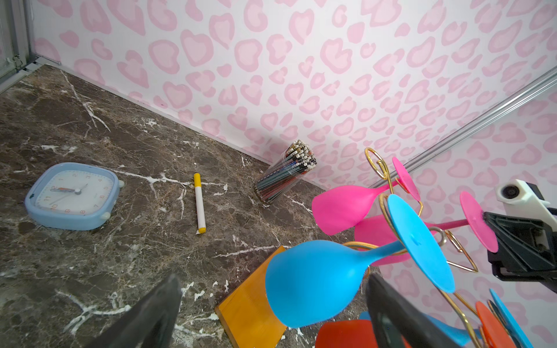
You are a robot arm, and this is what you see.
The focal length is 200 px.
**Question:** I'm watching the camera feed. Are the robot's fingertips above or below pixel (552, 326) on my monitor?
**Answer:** above

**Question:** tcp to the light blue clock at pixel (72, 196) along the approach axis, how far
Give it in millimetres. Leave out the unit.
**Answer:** 188

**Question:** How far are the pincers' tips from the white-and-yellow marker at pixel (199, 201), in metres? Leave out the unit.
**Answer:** 0.380

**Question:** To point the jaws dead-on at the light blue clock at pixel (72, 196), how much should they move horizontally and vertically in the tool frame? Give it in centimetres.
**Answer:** 29.3 left, then 7.0 down

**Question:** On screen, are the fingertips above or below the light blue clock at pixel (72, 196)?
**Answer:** below

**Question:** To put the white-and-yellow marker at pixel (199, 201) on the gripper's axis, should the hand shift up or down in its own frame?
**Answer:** down

